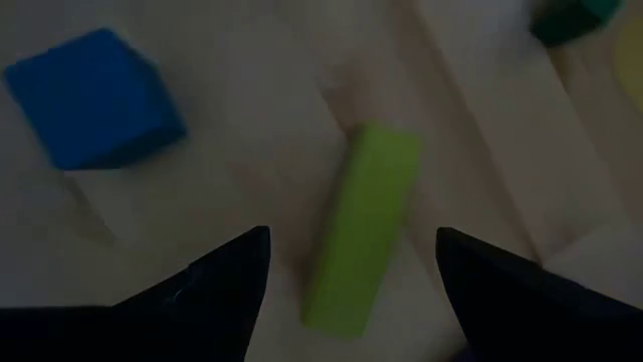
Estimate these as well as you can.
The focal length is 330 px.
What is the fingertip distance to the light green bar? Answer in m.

0.01

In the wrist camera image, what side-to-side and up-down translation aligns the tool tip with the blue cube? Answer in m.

0.07 to the left / 0.05 up

